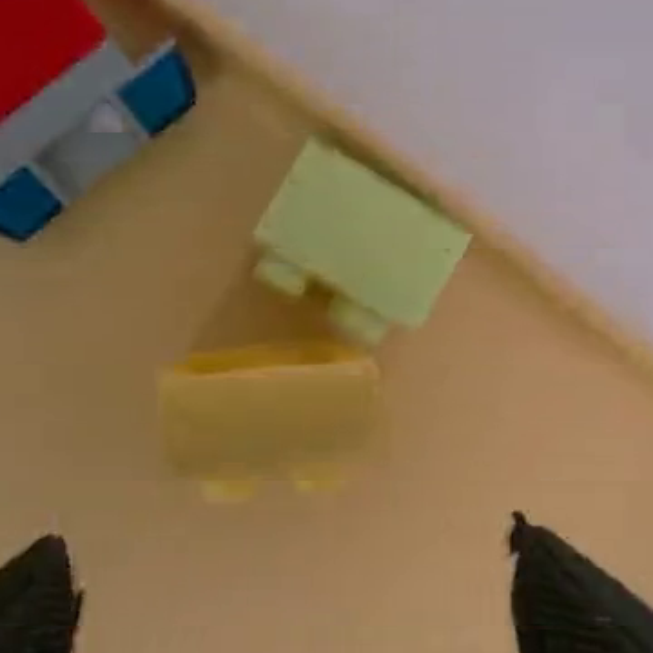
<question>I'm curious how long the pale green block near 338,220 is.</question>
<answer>It measures roughly 1.3 inches.</answer>
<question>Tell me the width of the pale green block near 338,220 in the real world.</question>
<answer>Looks like 0.8 inches.</answer>
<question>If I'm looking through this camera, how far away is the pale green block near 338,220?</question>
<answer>The camera is 4.7 inches from the pale green block near 338,220.</answer>
